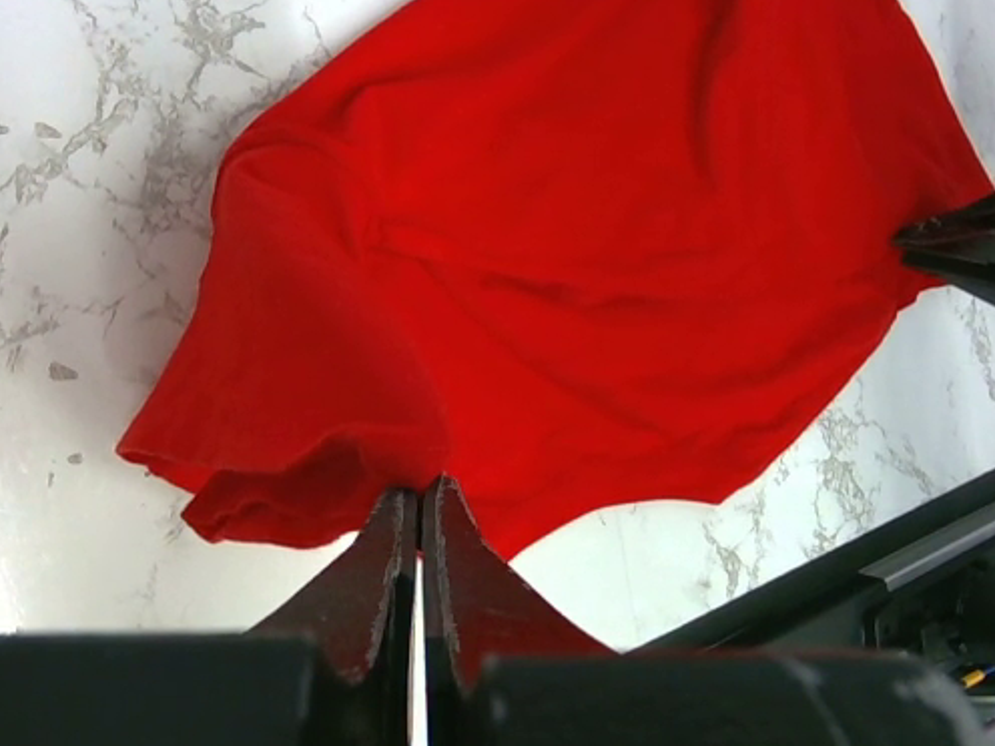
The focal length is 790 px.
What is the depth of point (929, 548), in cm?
52.7
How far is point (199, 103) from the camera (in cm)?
31.4
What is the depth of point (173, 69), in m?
0.309
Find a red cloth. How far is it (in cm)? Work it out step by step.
Location: (552, 251)
Opposite edges: (397, 13), (692, 498)
Span in pixels = sqrt((692 - 397)**2 + (498 - 13)**2) = 568 px
Real span ~ 28.7 cm
Depth = focal length * real span / span in pixels = 790 * 28.7 / 568 = 39.9 cm
